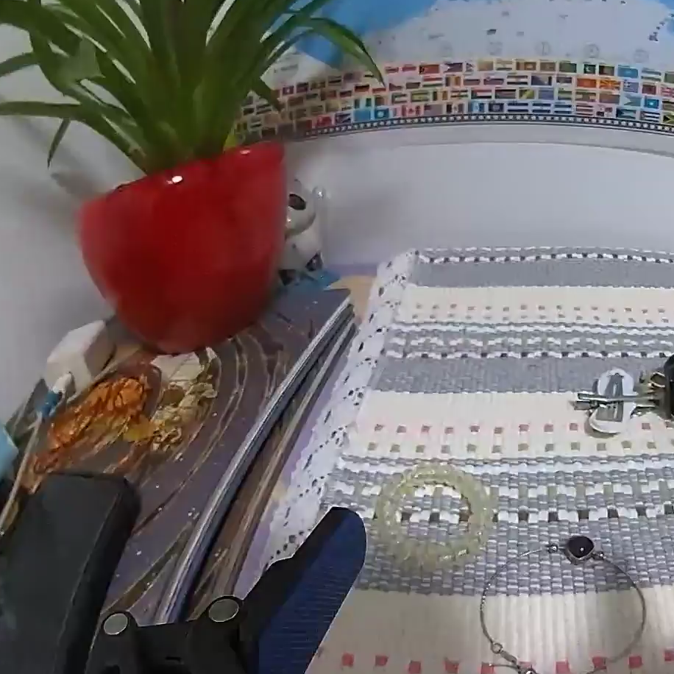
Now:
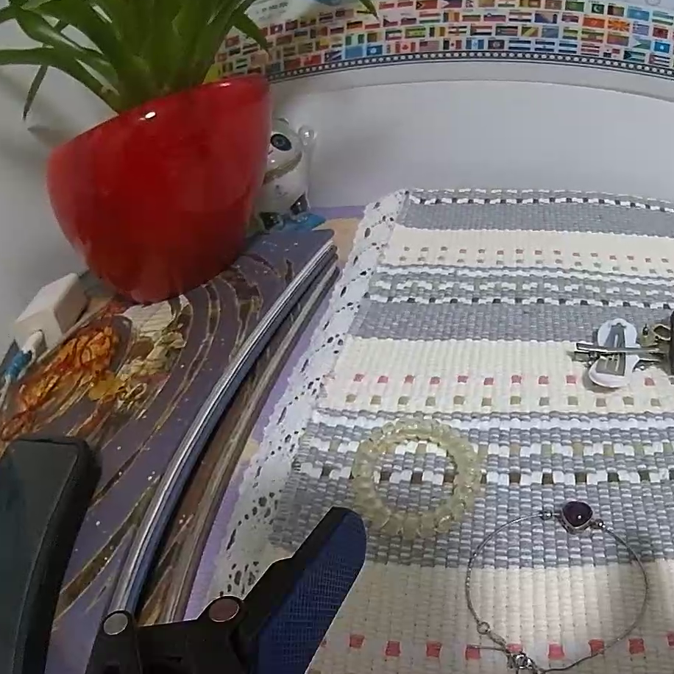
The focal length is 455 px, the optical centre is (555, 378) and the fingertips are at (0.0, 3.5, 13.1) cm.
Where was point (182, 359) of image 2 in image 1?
[215, 408]
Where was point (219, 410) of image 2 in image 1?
[251, 455]
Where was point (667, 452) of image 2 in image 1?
[662, 490]
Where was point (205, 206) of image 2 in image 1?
[231, 265]
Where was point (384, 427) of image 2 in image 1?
[403, 473]
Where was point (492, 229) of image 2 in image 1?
[498, 287]
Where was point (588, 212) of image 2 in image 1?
[588, 266]
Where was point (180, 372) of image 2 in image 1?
[213, 420]
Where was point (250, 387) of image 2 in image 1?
[278, 435]
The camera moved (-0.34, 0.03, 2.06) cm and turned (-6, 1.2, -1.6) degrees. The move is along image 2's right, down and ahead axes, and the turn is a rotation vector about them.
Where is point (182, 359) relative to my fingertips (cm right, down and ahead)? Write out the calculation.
In image 1: (215, 408)
Lens distortion: too large to triangulate
Estimated depth ≈ 15.6 cm
Right of the camera ≈ -17.1 cm
Down from the camera ≈ -0.9 cm
Offset = (right, down, depth) - fingertips = (-17.1, -0.9, 15.6) - (0.0, 3.5, 13.1) = (-17.1, -4.4, 2.5) cm
Would the fingertips close on that exact spot? no
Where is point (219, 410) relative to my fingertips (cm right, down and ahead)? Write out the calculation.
In image 1: (251, 455)
Lens distortion: too large to triangulate
Estimated depth ≈ 15.3 cm
Right of the camera ≈ -14.2 cm
Down from the camera ≈ 1.3 cm
Offset = (right, down, depth) - fingertips = (-14.2, 1.3, 15.3) - (0.0, 3.5, 13.1) = (-14.2, -2.2, 2.2) cm
Would the fingertips close on that exact spot? no
